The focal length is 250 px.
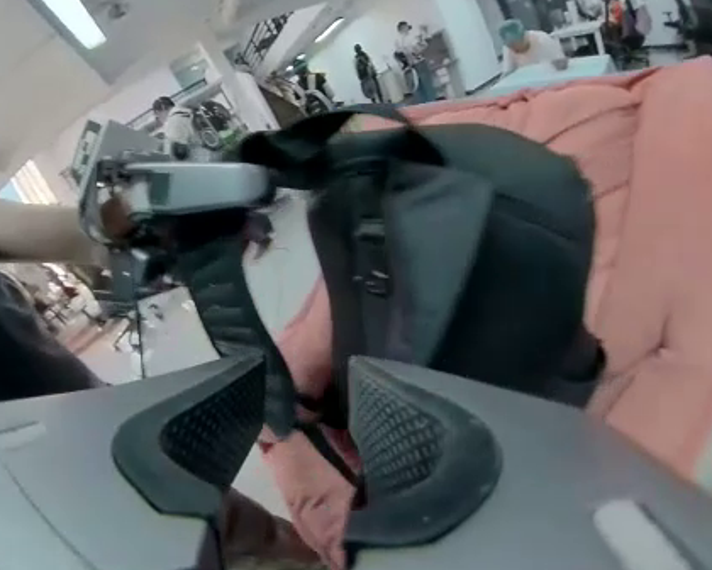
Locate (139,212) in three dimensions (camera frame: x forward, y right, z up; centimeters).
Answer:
(13.6, -15.3, 4.6)

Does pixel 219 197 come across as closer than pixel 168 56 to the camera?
Yes

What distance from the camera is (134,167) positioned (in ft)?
0.408

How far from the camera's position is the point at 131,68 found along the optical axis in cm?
178.9

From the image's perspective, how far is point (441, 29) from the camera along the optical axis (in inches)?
121.22

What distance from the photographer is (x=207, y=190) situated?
13.2 centimetres

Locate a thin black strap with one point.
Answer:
(299, 402)

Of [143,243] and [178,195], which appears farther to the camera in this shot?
[143,243]

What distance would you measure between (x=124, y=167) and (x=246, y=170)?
105 mm

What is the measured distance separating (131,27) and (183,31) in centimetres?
97.9

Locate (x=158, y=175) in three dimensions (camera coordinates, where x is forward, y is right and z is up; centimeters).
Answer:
(12.7, -13.1, 6.9)

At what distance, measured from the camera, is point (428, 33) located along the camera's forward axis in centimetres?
323.3

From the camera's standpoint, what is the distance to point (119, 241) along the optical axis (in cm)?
15.2

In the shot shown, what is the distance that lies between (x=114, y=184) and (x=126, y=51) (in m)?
3.972

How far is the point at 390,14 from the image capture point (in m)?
3.203

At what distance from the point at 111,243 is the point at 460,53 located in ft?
18.040

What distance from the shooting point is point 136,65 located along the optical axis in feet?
5.924

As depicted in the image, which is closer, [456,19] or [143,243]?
[143,243]
